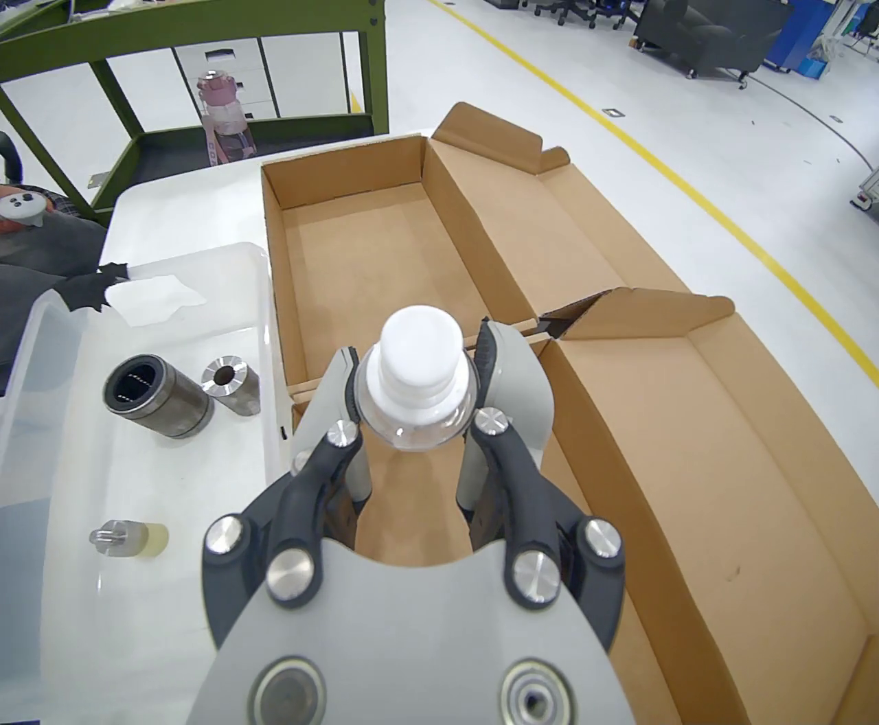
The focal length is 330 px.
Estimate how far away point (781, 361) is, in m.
1.060
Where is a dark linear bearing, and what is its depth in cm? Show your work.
Position in the image: (156, 397)
Edges: (145, 427), (173, 367)
Size in the image = √((173 − 145)² + (427 − 367)²) = 66 px
Actual size ≈ 5.3 cm
Distance from the camera = focal length × actual size / size in the image = 330 × 5.3 / 66 = 26.5 cm
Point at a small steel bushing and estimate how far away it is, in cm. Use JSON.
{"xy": [231, 385], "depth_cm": 26.6}
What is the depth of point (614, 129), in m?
1.829
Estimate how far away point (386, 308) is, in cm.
36.5
